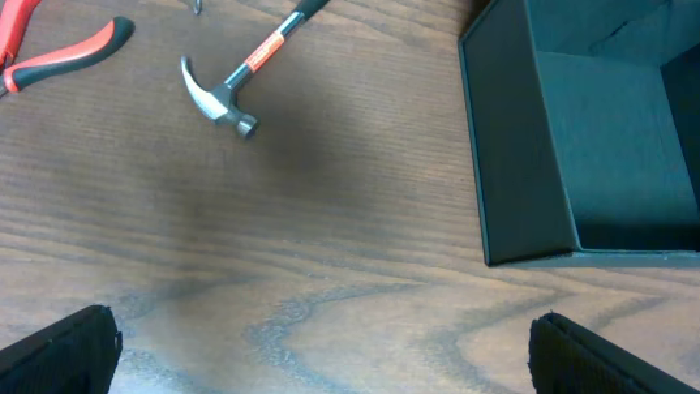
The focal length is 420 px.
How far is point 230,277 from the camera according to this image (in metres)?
0.251

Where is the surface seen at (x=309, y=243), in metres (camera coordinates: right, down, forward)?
(-0.026, 0.029, 0.268)

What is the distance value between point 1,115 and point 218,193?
0.448ft

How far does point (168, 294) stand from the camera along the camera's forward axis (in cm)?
24.0

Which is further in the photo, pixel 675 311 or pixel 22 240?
pixel 675 311

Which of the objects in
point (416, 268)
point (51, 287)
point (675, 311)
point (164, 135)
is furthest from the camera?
point (675, 311)

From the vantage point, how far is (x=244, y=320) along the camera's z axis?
24.7cm

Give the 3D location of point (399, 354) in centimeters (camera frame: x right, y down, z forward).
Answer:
(3.0, 9.7, 26.6)

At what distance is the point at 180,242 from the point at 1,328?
0.326 feet

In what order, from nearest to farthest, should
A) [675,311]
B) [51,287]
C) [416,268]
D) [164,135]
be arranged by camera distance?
1. [51,287]
2. [164,135]
3. [416,268]
4. [675,311]

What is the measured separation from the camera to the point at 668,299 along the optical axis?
0.327 m

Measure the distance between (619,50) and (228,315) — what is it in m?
0.371

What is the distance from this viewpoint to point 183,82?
27.3 centimetres

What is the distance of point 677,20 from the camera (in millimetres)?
325

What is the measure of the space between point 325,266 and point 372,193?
59 millimetres

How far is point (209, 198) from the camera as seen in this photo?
259 millimetres

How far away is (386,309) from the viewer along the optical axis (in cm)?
27.0

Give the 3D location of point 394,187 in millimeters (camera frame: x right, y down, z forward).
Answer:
(30, -7, 293)

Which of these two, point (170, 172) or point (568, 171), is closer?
point (170, 172)

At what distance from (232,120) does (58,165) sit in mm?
106

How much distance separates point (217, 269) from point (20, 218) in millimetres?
114

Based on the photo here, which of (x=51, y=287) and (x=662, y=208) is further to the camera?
(x=662, y=208)

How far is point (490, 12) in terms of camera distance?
29.7 centimetres
